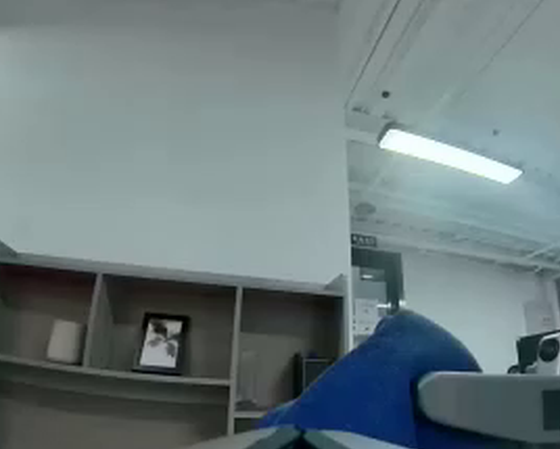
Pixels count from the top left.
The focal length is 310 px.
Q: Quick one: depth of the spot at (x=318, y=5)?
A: 1.65m
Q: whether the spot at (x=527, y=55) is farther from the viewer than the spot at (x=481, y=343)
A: no
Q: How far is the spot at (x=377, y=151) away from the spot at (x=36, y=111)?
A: 2.48m
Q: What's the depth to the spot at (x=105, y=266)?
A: 0.64m
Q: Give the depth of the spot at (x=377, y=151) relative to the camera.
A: 2.74m
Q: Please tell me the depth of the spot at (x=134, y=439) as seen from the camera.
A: 0.60m
